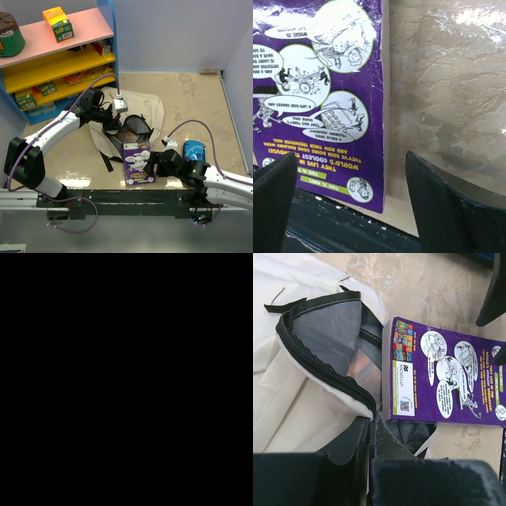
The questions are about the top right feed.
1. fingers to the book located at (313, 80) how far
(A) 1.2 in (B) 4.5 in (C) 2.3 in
(C)
